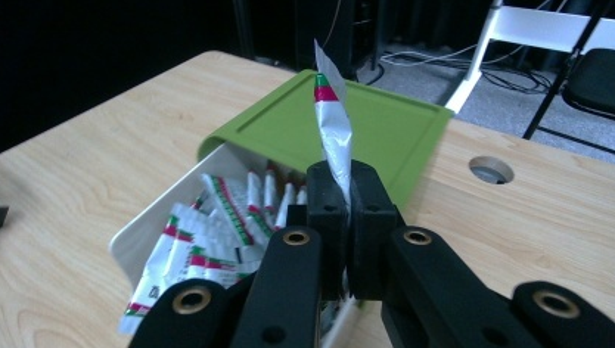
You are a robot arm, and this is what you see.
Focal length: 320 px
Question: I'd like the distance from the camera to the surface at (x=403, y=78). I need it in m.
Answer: approx. 1.712 m

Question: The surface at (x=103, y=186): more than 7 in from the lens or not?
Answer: yes

